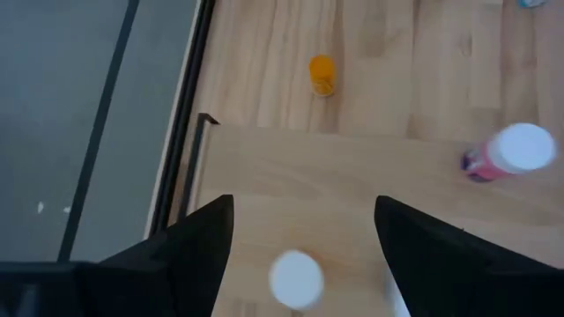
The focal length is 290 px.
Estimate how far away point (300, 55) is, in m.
0.526
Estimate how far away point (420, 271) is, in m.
0.079
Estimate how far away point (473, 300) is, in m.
0.061
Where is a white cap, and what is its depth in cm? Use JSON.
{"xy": [296, 274], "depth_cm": 23.9}
